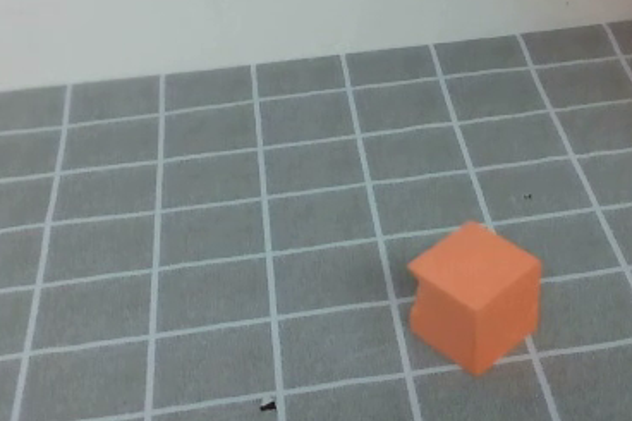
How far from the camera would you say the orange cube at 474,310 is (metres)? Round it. 0.37 m.
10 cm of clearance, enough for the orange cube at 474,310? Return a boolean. True
